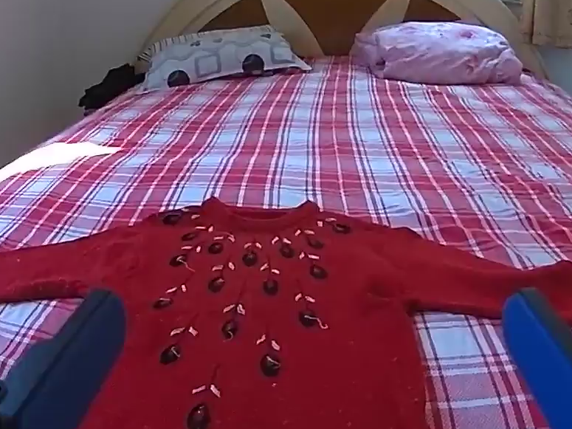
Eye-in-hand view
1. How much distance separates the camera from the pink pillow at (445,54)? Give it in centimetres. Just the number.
149
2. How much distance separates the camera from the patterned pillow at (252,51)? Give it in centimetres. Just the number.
158
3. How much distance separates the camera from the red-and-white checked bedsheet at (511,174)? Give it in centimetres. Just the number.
78
